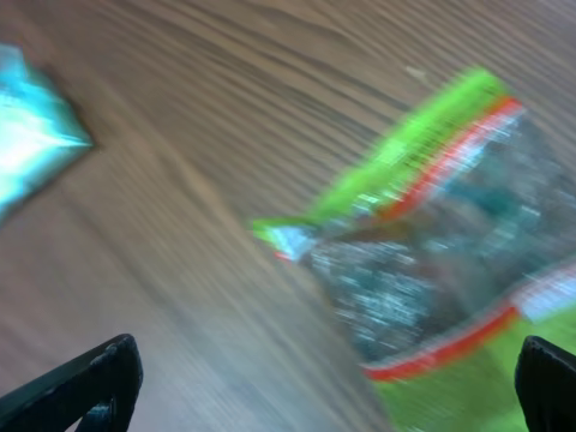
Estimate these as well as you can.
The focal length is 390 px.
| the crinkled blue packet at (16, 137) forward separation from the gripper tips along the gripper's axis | 166 mm. |
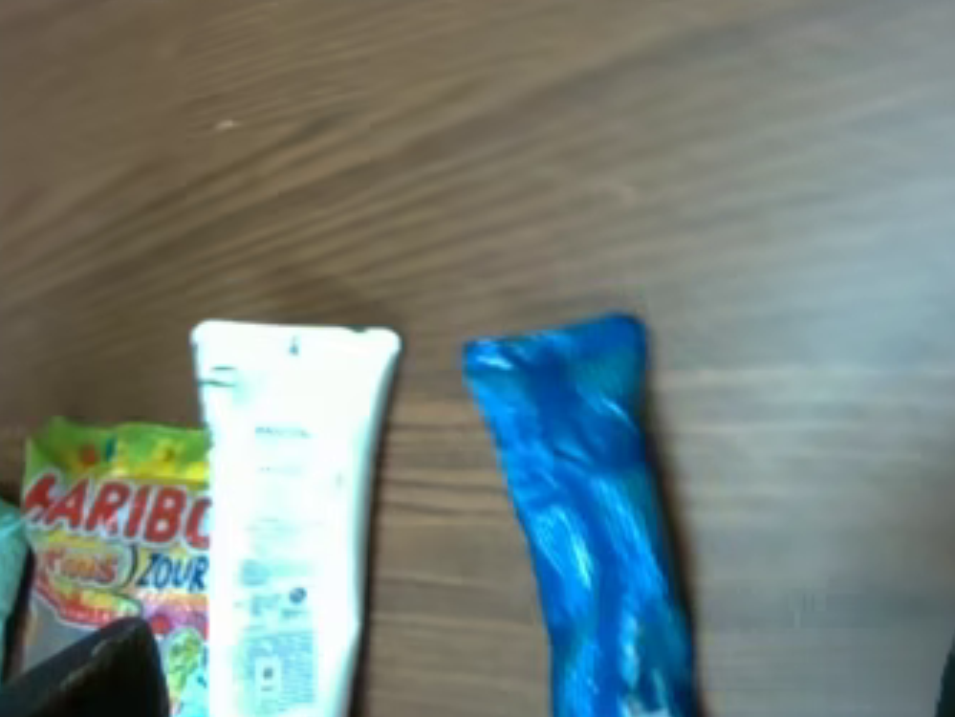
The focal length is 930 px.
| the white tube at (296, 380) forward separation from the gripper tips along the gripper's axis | 245 mm. |
